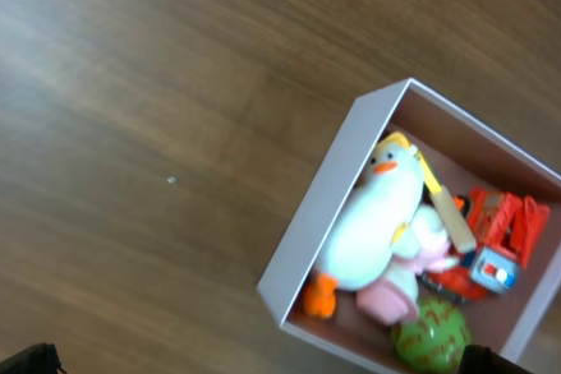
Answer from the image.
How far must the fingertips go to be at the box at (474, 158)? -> It's 33.8cm.
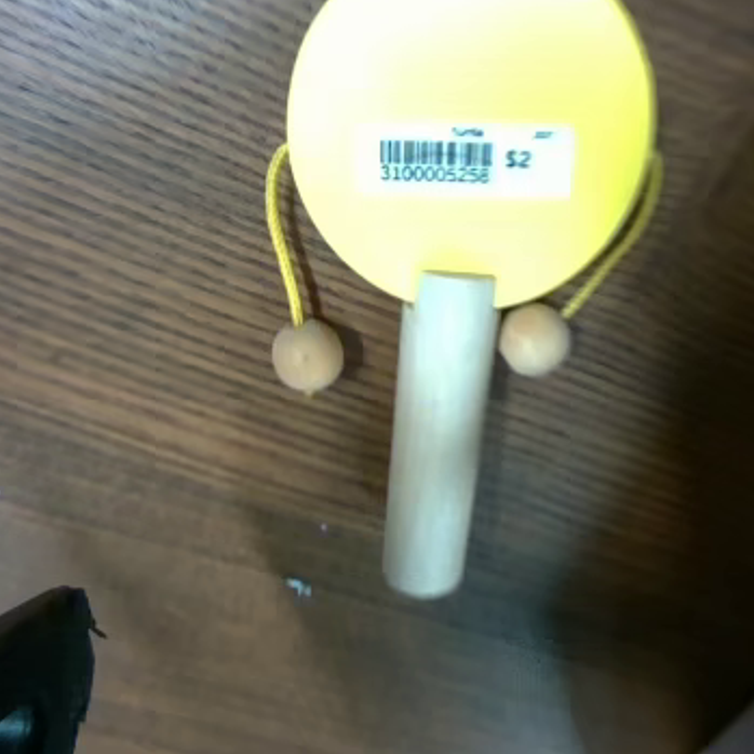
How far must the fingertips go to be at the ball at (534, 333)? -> It's 4.6cm.
